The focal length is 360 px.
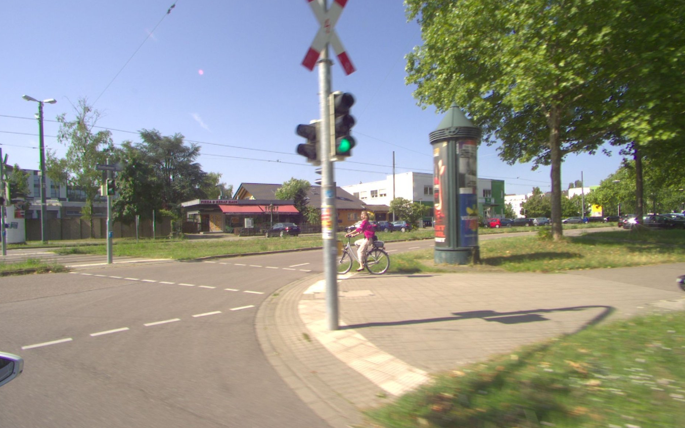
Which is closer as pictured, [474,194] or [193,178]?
[474,194]

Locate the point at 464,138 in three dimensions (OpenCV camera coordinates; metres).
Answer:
(3.98, -2.37, 11.75)

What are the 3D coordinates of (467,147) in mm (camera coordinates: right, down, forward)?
(4101, -2080, 11852)

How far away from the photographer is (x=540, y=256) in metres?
13.8

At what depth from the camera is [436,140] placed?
12192 mm

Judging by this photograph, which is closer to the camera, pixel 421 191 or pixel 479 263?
pixel 479 263

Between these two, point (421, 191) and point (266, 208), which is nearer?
point (266, 208)

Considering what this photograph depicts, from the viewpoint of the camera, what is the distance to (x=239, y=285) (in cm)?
898

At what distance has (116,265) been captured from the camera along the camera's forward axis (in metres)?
12.3

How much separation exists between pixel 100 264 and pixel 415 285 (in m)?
11.1

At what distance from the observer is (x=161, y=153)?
63.2 meters

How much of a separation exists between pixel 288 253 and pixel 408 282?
857cm

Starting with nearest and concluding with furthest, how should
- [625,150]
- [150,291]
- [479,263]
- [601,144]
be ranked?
[150,291], [479,263], [601,144], [625,150]

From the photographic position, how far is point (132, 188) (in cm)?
3690

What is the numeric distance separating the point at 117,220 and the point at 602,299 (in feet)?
129

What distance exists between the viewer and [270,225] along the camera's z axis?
46904 mm

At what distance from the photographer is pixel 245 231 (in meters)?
40.1

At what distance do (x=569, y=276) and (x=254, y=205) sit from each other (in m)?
38.8

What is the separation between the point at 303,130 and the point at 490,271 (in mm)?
8569

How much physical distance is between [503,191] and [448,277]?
252 feet

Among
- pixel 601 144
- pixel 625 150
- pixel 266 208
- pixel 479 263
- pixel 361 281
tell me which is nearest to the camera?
pixel 361 281

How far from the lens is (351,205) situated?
2319 inches

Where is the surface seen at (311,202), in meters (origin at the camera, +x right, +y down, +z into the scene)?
(-4.74, -1.68, 55.57)
